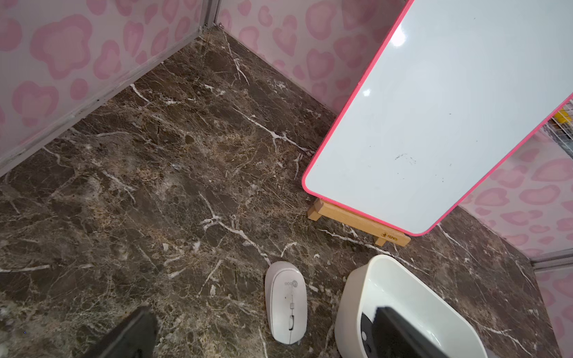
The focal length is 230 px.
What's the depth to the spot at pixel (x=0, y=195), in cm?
Estimated at 22.7cm.

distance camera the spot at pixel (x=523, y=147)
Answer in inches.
Estimated at 23.2in.

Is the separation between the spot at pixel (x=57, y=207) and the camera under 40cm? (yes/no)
Yes.

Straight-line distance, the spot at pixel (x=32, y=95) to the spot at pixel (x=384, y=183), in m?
0.511m

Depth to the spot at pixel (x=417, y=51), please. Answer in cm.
28.5cm.

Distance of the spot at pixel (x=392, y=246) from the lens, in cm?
I'd say 49.0cm.

